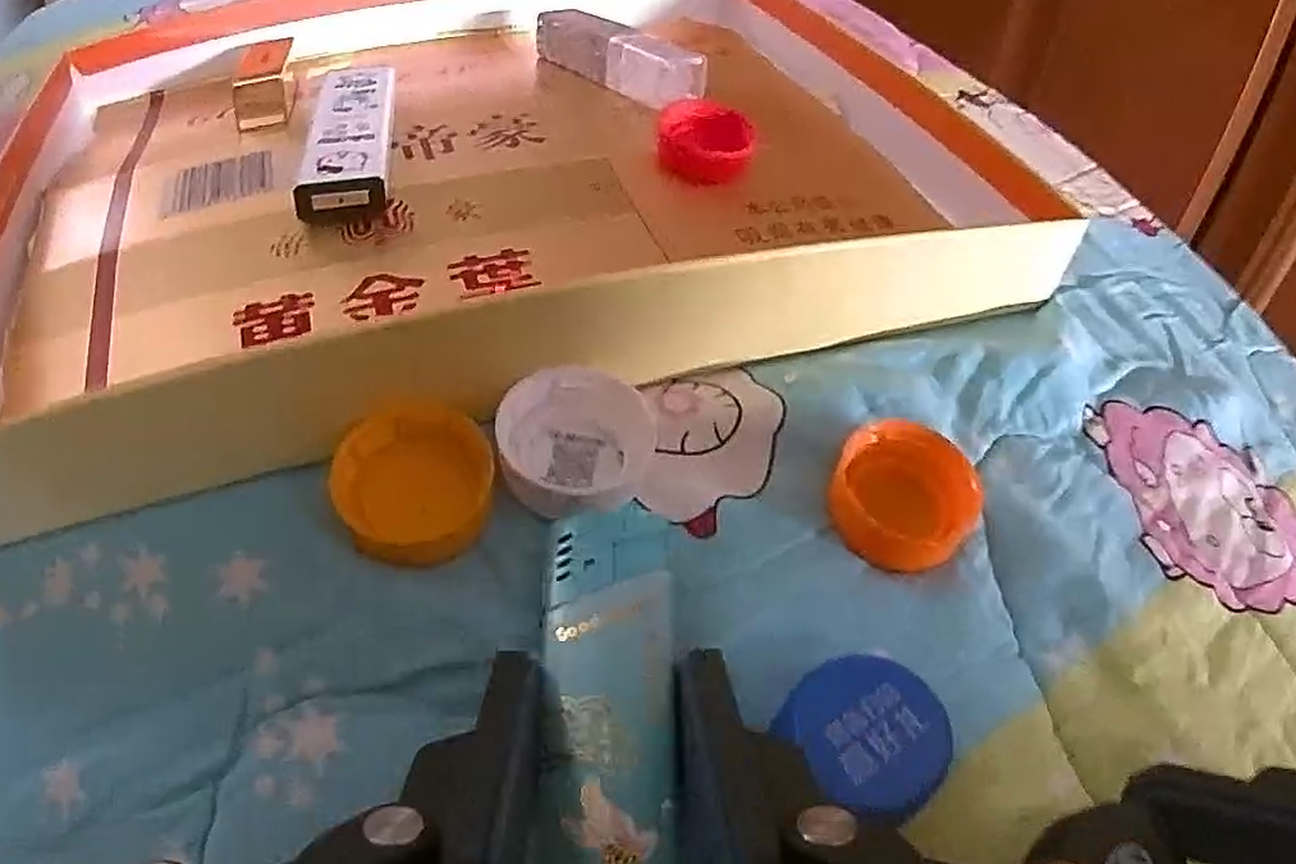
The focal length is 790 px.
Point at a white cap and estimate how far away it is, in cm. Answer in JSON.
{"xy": [573, 449], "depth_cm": 14.9}
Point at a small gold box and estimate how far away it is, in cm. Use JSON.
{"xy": [264, 91], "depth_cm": 21.9}
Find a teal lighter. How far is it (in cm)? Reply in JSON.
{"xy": [609, 769], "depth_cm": 10.9}
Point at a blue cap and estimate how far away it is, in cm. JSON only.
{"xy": [861, 737], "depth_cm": 11.3}
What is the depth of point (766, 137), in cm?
24.8
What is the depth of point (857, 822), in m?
0.08
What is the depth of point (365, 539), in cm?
13.5
